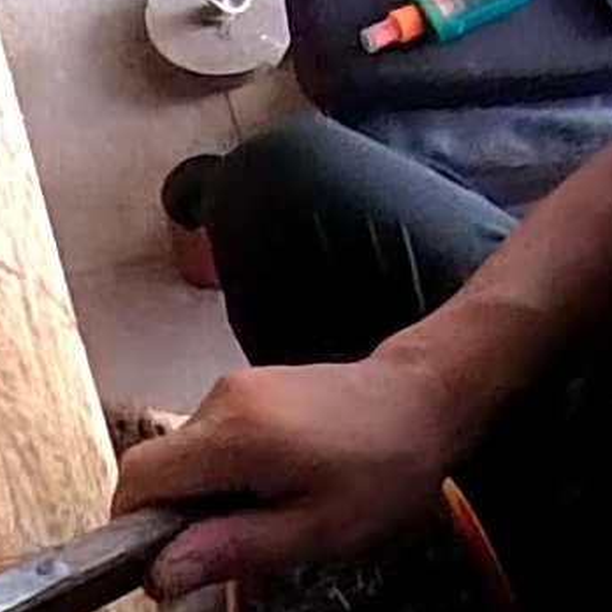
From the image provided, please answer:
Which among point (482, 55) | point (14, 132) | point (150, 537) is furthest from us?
point (482, 55)

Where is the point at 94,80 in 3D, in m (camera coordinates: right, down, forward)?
(-0.236, -0.252, 1.113)

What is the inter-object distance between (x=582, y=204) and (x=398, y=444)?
5.84 inches

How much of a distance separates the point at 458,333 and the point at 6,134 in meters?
0.308

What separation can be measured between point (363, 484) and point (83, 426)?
0.194 metres

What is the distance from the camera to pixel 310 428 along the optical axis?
1.200 ft

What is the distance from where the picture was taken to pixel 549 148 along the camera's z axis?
836 mm

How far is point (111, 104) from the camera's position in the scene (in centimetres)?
111.1

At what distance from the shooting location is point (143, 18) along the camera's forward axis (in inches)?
44.52

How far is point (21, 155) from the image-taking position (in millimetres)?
588

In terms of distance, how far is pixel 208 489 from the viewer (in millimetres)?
363

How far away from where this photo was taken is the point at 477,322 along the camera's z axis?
0.411 m

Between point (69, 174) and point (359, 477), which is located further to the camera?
point (69, 174)

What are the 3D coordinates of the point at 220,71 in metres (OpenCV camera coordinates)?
(-0.096, -0.264, 1.120)

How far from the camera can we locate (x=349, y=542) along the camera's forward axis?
0.371 metres

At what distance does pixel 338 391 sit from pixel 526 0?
0.557m

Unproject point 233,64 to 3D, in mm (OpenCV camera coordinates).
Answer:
(-82, -273, 1121)

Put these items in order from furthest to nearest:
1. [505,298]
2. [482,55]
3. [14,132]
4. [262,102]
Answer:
[262,102] > [482,55] > [14,132] > [505,298]

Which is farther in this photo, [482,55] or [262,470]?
[482,55]

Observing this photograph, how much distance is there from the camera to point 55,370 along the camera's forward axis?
50.3cm

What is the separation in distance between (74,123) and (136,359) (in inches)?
11.07

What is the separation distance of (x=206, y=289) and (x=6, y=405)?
1.964 ft

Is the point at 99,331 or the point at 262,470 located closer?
the point at 262,470
